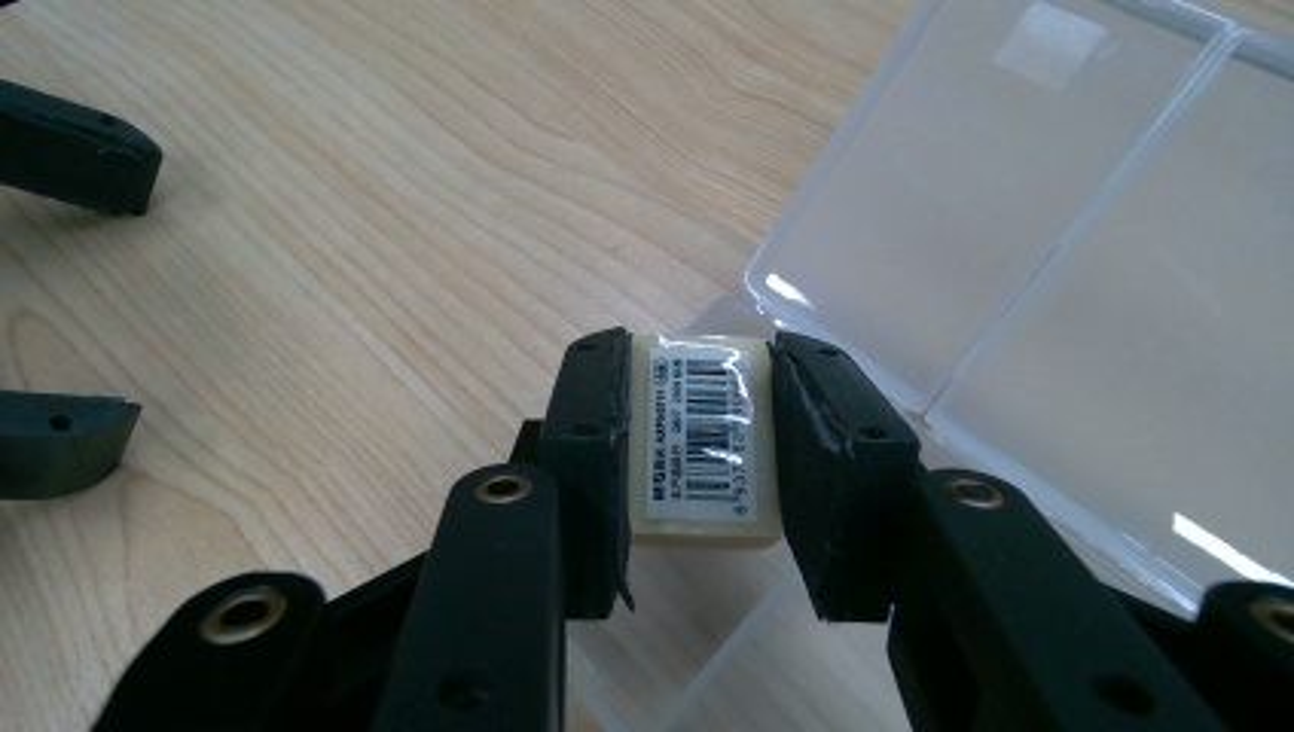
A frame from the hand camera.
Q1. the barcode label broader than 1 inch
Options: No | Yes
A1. No

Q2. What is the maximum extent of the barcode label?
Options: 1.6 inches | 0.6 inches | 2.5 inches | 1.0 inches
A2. 1.0 inches

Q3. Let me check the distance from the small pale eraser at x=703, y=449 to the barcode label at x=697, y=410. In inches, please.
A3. 0.2 inches

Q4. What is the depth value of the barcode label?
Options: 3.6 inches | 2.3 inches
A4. 3.6 inches

